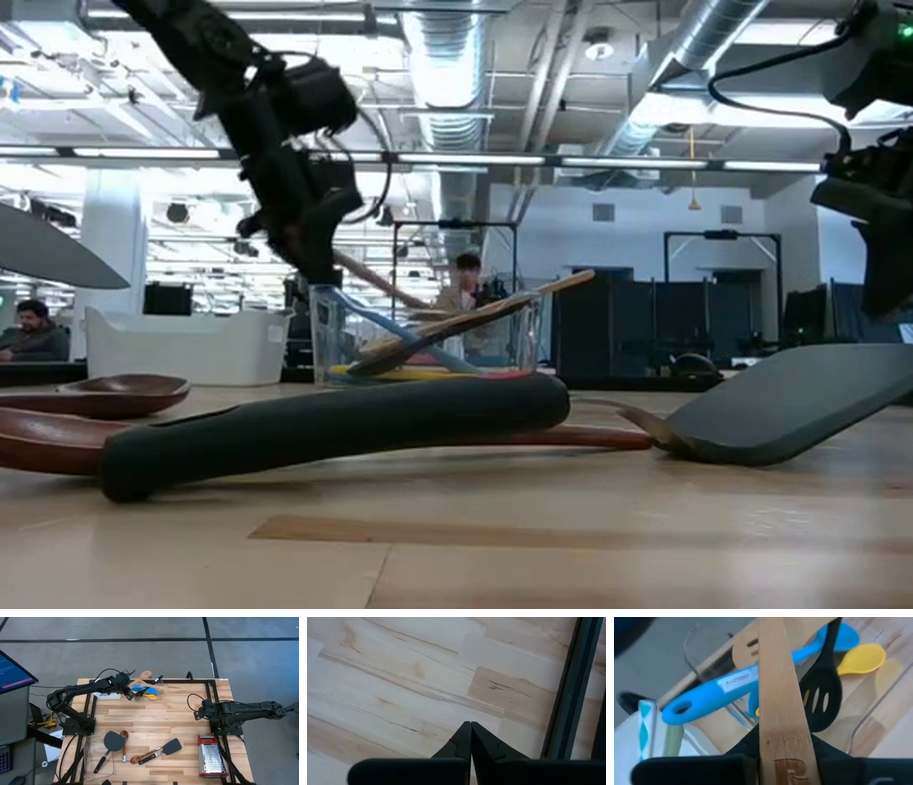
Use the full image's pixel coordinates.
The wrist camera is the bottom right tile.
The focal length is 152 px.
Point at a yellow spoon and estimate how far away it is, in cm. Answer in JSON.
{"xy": [861, 659], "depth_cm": 21.9}
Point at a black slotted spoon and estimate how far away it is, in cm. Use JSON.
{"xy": [822, 696], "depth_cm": 18.2}
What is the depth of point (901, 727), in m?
0.204
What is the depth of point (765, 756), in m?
0.065
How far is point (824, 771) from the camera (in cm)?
5.2
